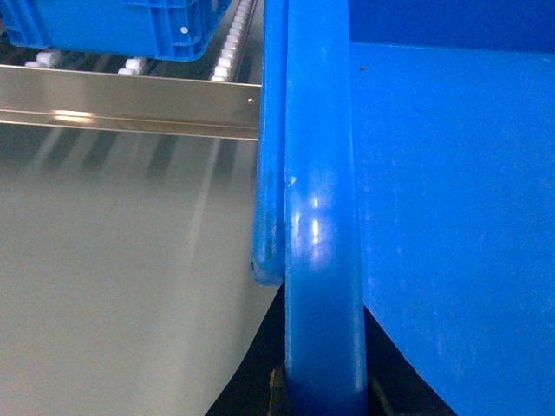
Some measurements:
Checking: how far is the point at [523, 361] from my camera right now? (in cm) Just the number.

21.7

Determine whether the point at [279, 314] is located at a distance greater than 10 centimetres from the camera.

no

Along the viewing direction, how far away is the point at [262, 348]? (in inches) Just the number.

2.7

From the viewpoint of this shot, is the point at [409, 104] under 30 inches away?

yes

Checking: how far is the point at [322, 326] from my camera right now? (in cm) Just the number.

6.7

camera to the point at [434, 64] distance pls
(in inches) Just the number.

11.2

